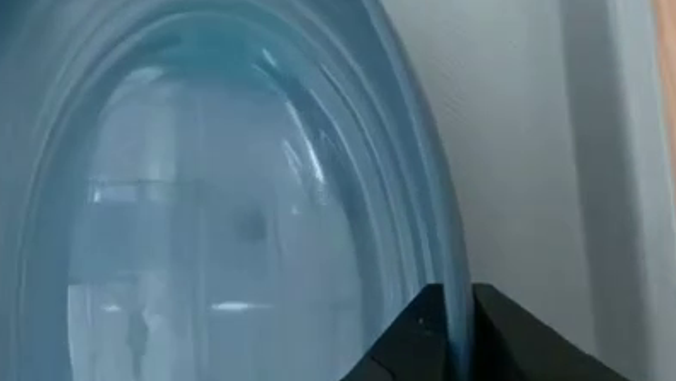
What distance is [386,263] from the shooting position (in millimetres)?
130

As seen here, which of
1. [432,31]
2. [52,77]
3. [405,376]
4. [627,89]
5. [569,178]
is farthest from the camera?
[52,77]

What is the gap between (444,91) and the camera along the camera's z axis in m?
0.164

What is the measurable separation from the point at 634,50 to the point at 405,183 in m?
0.061

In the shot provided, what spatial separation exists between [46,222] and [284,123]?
9.6cm

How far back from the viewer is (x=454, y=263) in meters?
0.098

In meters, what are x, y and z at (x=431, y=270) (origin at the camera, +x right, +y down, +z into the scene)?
(0.020, 0.017, 0.114)

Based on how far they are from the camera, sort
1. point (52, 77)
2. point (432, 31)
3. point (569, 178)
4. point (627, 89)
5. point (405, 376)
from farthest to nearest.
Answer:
point (52, 77)
point (432, 31)
point (569, 178)
point (627, 89)
point (405, 376)

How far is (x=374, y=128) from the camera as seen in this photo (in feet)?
0.421

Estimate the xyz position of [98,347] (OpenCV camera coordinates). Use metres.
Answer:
(-0.074, 0.049, 0.182)

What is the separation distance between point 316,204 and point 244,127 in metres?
0.033

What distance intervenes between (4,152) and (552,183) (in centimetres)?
17.6

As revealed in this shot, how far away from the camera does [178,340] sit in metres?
0.167

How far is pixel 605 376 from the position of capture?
62 millimetres

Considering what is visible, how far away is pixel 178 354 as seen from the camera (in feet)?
0.545

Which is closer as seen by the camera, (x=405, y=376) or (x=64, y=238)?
(x=405, y=376)

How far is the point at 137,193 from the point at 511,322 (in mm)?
133

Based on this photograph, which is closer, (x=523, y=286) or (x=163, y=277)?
(x=523, y=286)

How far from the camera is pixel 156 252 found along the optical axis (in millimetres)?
175

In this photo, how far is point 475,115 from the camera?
0.519 feet

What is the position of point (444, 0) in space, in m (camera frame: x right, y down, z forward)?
(0.033, -0.058, 0.168)

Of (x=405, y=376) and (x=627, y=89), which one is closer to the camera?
(x=405, y=376)
